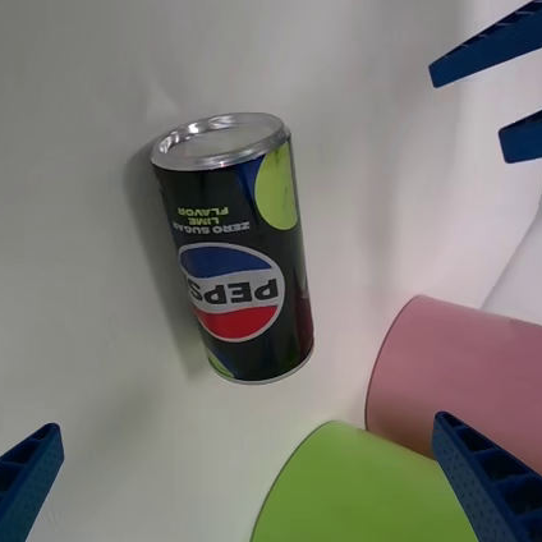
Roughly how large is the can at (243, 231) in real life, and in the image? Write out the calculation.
True span ≈ 11.4 cm
Opposite edges: (212, 116), (282, 375)
Span in the image = √((282 - 212)² + (375 - 116)²) = 268 px
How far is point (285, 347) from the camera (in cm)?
21.5
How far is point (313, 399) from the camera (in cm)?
36.5
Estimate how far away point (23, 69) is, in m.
0.151
